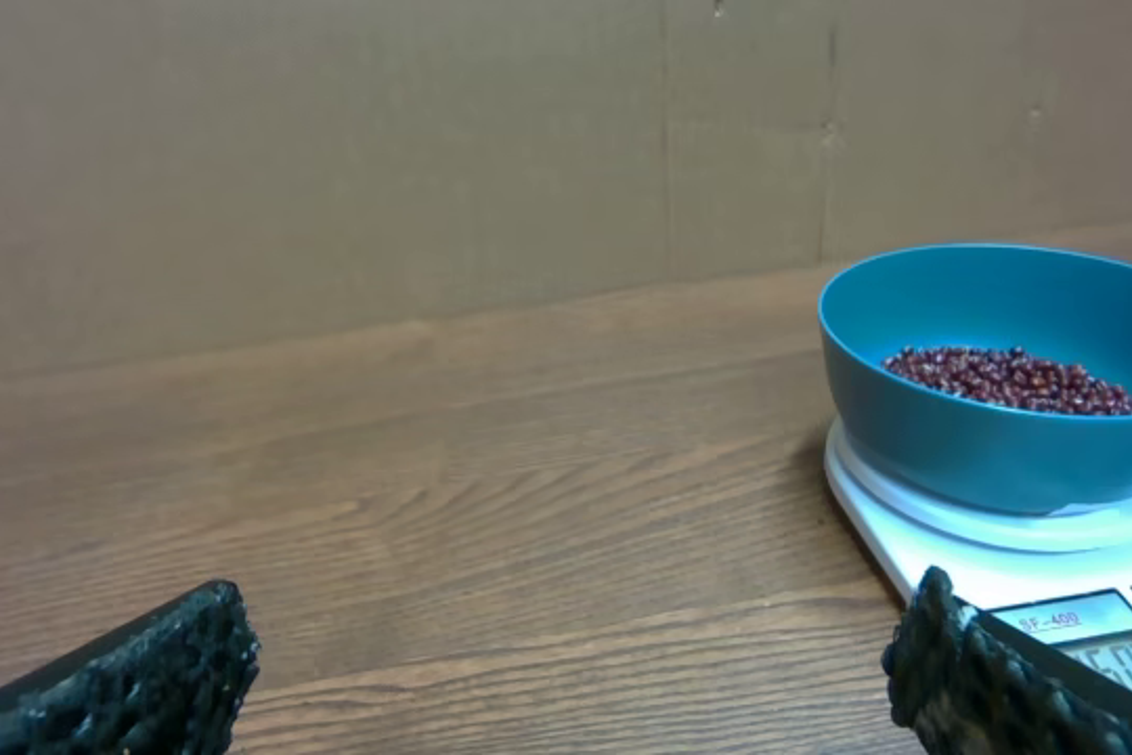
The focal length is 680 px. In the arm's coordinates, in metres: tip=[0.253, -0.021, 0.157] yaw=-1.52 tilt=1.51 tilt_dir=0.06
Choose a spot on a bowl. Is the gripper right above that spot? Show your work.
Bowl: pixel (1097, 313)
Where the gripper would land: below the picture
Gap right in the picture ≈ 0.252 m
Gap up in the picture ≈ 0.249 m
Picture right, in the arm's axes = (cos(yaw), sin(yaw)) = (cos(-1.52), sin(-1.52)) = (0.051, -0.999)
Picture up, in the arm's axes = (-sin(yaw), cos(yaw)) = (0.999, 0.051)
Move = gap right × picture right + gap up × picture up = 0.252 × (0.051, -0.999) + 0.249 × (0.999, 0.051) = (0.262, -0.239) m
Target = tip + move = (0.253, -0.021) + (0.262, -0.239) = (0.515, -0.260) m
Distance to move = √(0.262² + (-0.239)²) = 0.355 m
Lined up (within 0.02 m)? 0.355 ≥ 0.02, so no
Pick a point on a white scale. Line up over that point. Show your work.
White scale: pixel (1120, 577)
Where the gripper would land: below the picture
Gap right in the picture ≈ 0.204 m
Gap up in the picture ≈ 0.132 m
Picture right, in the arm's axes = (cos(yaw), sin(yaw)) = (cos(-1.52), sin(-1.52)) = (0.051, -0.999)
Picture up, in the arm's axes = (-sin(yaw), cos(yaw)) = (0.999, 0.051)
Move = gap right × picture right + gap up × picture up = 0.204 × (0.051, -0.999) + 0.132 × (0.999, 0.051) = (0.142, -0.197) m
Target = tip + move = (0.253, -0.021) + (0.142, -0.197) = (0.395, -0.218) m
Distance to move = √(0.142² + (-0.197)²) = 0.243 m
Lined up before moving (within 0.02 m)? 0.243 ≥ 0.02, so no
